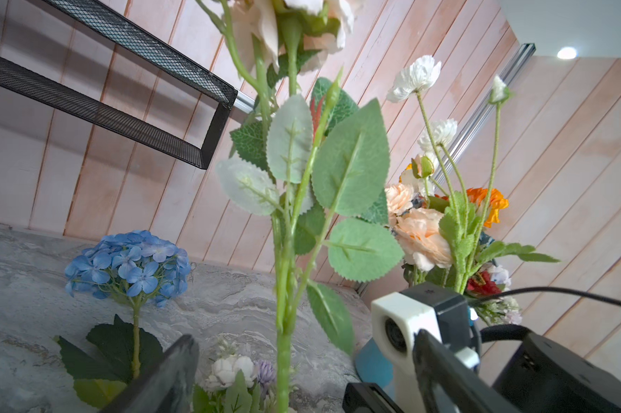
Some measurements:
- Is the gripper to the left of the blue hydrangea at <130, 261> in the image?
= no
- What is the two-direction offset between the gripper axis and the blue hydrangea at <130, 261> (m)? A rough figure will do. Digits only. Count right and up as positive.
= (-0.24, -0.12)
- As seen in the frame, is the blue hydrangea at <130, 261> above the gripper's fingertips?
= yes
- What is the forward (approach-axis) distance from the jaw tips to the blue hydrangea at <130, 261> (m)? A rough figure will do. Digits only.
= 0.21
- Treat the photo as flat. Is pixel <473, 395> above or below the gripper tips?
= below
